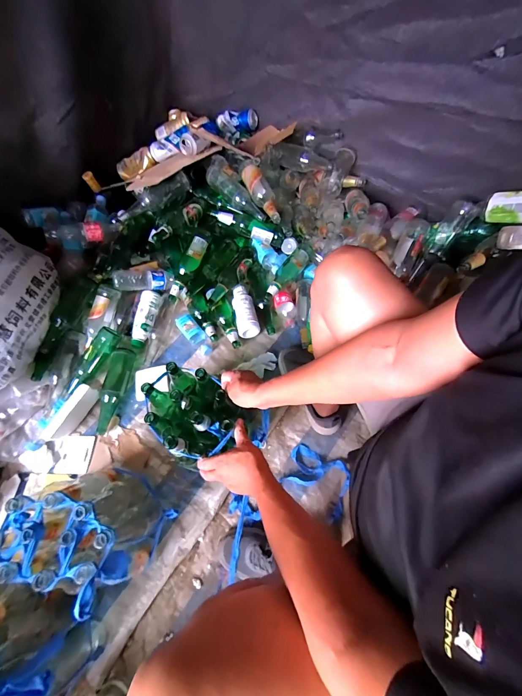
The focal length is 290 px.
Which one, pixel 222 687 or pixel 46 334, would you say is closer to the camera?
pixel 222 687

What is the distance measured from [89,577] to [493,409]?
640 mm

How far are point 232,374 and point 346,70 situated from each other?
2.934 ft

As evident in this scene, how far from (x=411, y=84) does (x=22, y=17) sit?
995 mm

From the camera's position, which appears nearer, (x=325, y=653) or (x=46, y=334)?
(x=325, y=653)

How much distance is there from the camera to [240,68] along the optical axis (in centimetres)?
94.7

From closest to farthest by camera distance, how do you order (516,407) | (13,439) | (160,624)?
(516,407) → (160,624) → (13,439)

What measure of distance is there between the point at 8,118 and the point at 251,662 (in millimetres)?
1272

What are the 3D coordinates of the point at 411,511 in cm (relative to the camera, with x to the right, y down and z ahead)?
(13.8, 15.1, 26.8)

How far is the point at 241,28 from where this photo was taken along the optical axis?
85.2 cm

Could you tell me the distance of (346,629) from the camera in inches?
10.60

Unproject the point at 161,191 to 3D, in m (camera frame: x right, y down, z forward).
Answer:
(-0.336, -0.530, 0.988)

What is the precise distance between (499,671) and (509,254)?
89.7 cm

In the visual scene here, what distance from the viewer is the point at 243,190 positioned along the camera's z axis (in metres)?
0.961

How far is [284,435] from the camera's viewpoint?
0.848 metres

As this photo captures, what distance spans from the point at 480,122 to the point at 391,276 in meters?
0.601

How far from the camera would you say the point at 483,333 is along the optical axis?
24.7cm

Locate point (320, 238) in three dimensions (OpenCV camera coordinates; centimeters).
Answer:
(21.2, -38.7, 103.1)

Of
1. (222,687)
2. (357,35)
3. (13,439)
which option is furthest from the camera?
(13,439)

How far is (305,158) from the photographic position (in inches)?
36.30

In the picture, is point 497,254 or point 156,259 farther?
point 156,259

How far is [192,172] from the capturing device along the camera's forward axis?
3.573 ft

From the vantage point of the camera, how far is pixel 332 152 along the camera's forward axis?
972 millimetres
